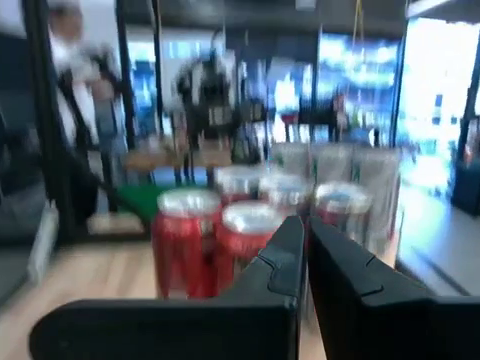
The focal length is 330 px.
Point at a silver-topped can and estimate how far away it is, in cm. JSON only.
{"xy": [343, 201], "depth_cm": 27.6}
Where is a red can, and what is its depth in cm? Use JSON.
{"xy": [187, 219], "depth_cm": 26.1}
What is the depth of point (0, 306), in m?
0.526
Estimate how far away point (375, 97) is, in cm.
432.0
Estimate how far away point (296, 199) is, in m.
0.285
